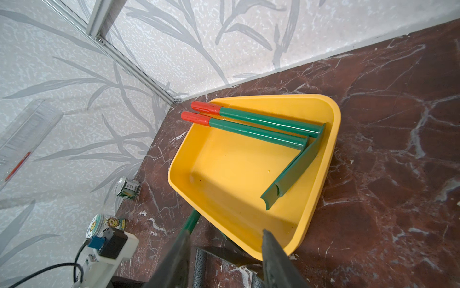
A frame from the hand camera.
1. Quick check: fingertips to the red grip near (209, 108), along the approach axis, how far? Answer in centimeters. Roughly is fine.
36 centimeters
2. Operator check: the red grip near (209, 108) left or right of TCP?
Left
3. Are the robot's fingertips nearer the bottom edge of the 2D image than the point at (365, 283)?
No
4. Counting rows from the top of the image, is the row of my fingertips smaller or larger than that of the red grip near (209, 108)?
Larger
